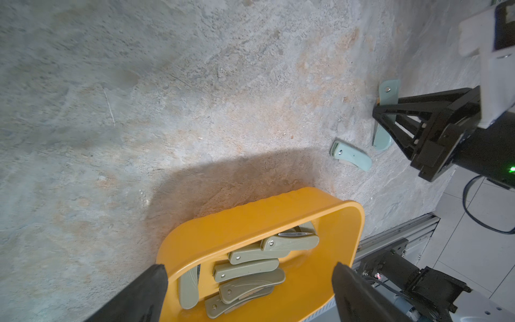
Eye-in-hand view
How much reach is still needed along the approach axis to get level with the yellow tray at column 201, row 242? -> 0.041 metres
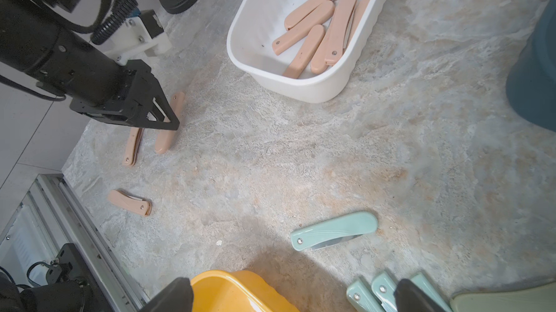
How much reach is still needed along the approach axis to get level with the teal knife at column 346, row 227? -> 0.117 metres
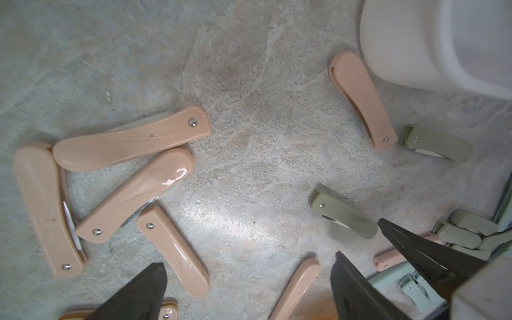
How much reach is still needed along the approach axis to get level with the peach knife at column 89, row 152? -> 0.042 metres
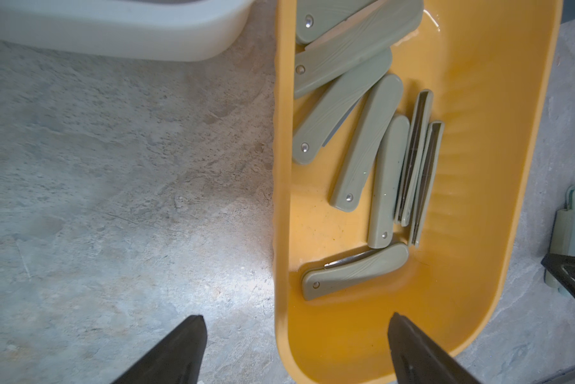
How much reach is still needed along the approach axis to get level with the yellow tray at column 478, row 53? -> 0.123 metres
